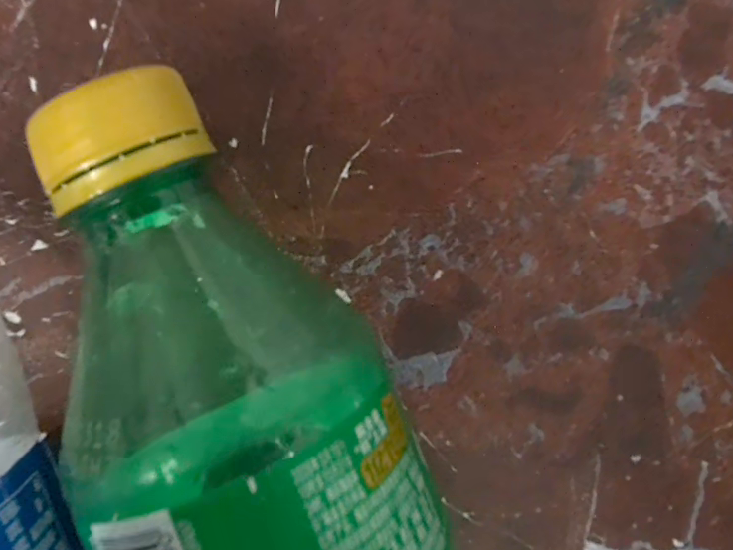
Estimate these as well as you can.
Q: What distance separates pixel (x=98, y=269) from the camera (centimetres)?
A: 11.2 centimetres
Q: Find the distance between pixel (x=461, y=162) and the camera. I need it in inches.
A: 6.5 inches
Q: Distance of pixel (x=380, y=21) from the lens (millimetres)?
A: 158 millimetres
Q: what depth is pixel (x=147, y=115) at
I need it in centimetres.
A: 10.8 centimetres
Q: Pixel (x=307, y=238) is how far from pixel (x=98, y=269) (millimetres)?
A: 56 millimetres
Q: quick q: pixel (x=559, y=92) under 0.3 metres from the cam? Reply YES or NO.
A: YES
